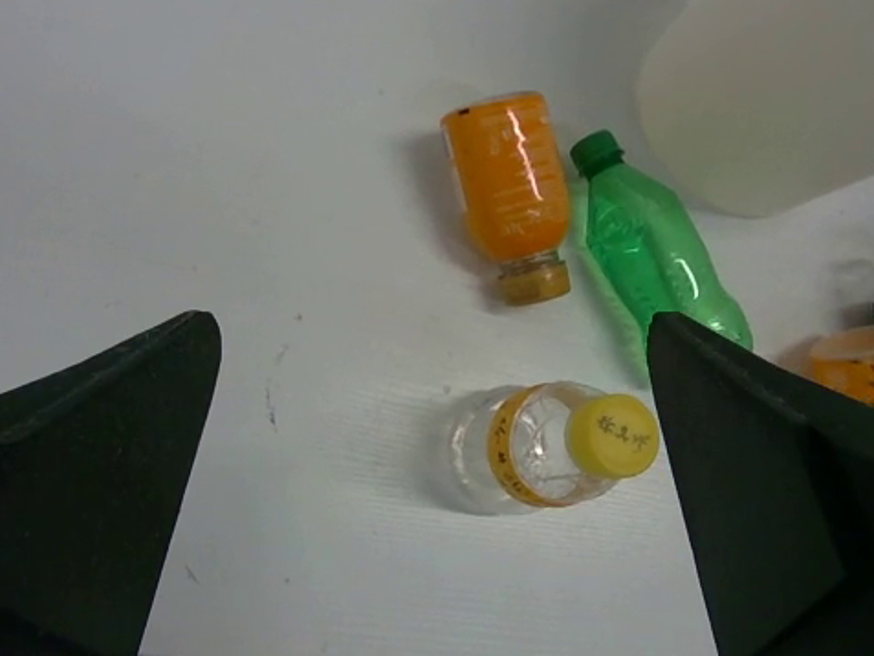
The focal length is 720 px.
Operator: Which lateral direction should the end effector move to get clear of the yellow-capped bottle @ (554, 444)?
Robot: Left.
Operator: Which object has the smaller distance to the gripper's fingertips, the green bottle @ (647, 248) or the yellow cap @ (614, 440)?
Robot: The yellow cap.
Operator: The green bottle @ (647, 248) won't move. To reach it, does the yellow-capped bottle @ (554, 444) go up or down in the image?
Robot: Up.
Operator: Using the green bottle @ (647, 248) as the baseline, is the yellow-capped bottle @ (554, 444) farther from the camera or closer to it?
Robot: Closer.
